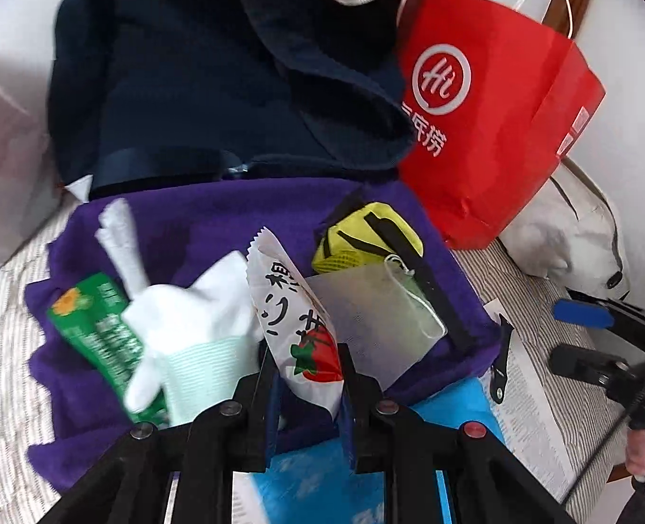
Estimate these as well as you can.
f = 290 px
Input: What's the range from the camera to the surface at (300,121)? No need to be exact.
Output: ~279 mm.
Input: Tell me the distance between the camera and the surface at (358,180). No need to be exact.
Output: ~284 mm.
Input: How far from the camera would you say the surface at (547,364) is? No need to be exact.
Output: ~262 mm.
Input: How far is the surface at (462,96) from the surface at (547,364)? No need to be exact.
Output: ~318 mm.
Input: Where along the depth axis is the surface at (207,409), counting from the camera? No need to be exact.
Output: ~73 mm.
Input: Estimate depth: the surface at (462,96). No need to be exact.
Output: ~231 mm.
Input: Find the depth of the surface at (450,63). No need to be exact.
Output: ~231 mm.
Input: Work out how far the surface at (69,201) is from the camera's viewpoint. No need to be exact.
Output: ~223 mm.
